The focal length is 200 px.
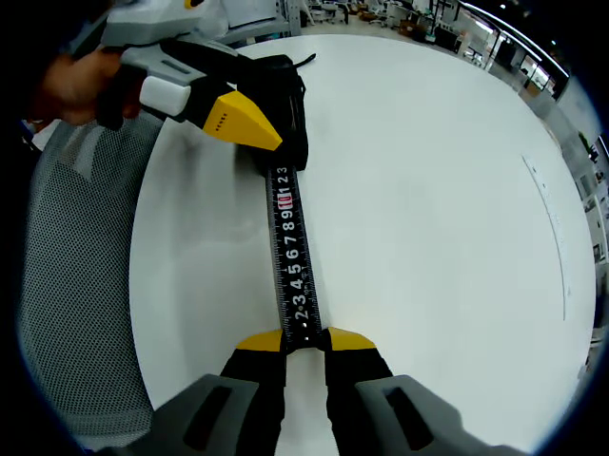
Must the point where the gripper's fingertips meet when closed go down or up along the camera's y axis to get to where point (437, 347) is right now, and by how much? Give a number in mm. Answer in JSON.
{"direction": "down", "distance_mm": 27}

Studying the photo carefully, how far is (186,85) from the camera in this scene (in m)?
0.076

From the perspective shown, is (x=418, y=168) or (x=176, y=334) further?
(x=418, y=168)

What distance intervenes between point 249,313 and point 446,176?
0.712ft

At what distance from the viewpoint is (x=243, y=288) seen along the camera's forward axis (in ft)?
0.454

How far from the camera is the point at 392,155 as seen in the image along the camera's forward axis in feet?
0.556

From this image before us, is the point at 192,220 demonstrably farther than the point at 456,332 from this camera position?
Yes

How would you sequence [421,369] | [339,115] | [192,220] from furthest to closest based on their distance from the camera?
[339,115] > [192,220] > [421,369]

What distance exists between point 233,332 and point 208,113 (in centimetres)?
14.8

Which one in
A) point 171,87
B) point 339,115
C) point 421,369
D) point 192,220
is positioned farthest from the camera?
point 339,115

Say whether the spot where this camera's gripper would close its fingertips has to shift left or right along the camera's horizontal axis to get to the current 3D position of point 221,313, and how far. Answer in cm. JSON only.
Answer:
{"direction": "left", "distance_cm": 6.9}

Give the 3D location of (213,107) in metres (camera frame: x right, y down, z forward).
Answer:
(-0.054, -0.074, 0.090)

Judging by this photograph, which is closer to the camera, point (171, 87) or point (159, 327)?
point (171, 87)

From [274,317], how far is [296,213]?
0.074m

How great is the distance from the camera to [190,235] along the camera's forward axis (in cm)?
15.4

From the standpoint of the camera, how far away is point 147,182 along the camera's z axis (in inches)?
7.06

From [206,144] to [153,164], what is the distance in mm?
82

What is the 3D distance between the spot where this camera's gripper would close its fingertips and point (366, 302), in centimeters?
4.1

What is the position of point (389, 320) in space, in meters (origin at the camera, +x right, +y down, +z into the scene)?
(0.059, 0.062, 0.126)

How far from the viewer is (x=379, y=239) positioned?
0.475ft

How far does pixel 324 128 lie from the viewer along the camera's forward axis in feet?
0.600

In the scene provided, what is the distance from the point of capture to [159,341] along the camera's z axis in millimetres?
124

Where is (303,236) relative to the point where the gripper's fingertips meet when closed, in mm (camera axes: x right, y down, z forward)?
(-7, -61, 3)

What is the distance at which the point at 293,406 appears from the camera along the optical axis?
0.355 ft

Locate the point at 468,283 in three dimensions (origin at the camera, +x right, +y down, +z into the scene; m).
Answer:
(0.139, 0.042, 0.128)

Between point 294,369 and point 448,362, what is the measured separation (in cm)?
12.6

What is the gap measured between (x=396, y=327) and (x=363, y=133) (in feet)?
0.585
